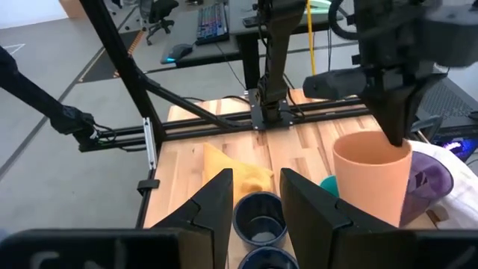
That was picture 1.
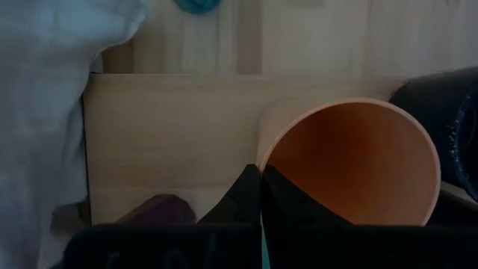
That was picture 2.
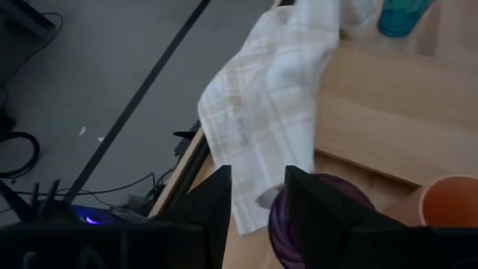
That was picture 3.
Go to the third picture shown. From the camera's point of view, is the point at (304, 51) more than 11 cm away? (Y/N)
Y
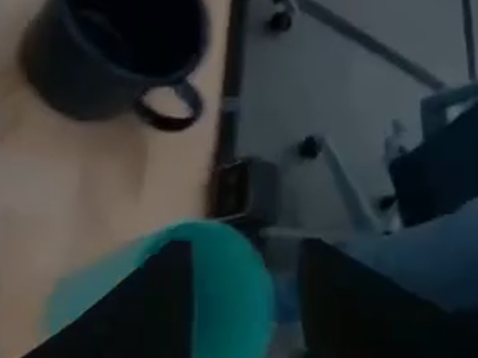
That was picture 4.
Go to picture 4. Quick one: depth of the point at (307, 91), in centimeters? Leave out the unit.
177
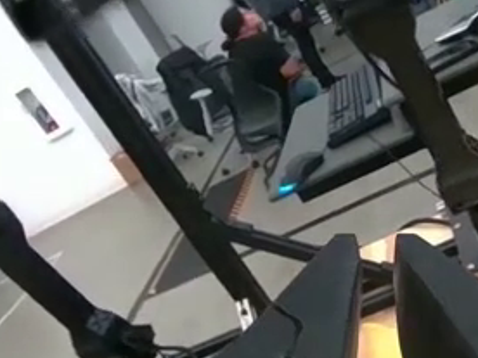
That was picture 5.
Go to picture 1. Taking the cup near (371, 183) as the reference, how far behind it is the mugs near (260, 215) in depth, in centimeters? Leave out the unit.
25
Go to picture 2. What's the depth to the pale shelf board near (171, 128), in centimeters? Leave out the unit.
24
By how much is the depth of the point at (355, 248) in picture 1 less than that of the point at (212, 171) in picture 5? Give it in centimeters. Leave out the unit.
504
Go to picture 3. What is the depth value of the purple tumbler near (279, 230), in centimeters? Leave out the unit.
20
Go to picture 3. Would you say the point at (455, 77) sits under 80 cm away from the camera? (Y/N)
Y
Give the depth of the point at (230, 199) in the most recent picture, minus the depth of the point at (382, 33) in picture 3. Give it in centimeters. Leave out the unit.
381
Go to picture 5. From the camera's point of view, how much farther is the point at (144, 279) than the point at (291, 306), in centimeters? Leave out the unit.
376
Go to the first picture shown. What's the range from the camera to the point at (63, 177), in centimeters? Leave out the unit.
191
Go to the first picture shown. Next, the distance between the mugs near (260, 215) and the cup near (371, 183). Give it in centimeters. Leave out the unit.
29
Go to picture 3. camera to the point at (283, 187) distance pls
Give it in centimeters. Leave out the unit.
23
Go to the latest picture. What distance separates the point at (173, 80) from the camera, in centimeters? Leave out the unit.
455
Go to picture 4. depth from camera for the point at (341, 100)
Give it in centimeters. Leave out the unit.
187
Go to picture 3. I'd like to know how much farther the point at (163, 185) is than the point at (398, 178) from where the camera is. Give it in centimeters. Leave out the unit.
103
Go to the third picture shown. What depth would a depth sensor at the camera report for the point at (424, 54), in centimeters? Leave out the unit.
41
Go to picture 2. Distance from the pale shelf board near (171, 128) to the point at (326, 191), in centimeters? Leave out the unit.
16
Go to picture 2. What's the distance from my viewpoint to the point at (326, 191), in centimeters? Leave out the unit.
16
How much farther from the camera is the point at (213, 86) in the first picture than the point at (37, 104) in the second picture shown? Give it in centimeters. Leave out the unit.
235
